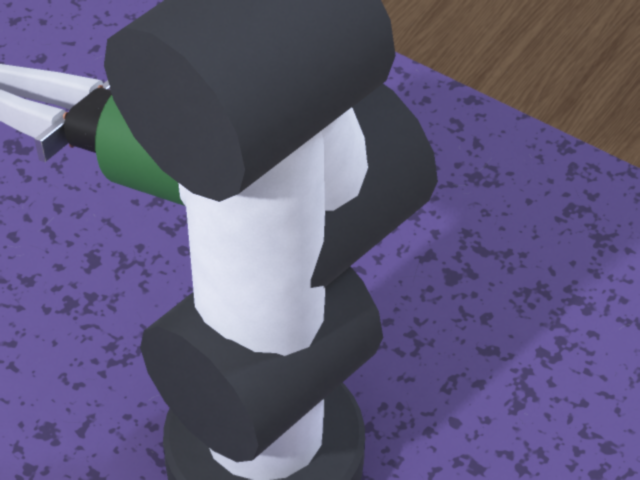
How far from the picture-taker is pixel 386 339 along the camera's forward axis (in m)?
1.246

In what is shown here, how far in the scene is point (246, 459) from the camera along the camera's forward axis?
1.059 metres

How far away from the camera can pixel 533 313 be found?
49.67 inches

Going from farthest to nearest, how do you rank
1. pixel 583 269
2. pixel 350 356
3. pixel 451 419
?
pixel 583 269, pixel 451 419, pixel 350 356

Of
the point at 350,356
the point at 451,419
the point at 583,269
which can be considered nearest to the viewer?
the point at 350,356

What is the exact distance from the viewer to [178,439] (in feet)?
3.772

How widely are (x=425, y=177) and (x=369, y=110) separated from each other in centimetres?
5.4

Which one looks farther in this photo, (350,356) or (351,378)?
(351,378)

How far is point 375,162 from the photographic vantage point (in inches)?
39.83

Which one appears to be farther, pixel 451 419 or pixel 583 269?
pixel 583 269

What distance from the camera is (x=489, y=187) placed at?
52.61 inches

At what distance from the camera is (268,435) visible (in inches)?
40.88

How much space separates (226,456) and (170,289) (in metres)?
0.221

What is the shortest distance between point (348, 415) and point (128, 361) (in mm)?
168

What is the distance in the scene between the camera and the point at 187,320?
40.73 inches

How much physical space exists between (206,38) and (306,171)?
11.3cm

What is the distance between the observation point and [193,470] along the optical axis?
113.5cm

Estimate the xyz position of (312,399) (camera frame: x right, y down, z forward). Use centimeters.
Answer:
(-0.4, 9.4, 105.8)

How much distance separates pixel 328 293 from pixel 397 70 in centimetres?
40.1

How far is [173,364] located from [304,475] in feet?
0.436

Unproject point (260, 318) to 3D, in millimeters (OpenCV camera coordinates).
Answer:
(-33, 44, 1002)

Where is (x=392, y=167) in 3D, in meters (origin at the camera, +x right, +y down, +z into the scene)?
(0.041, -0.041, 1.019)
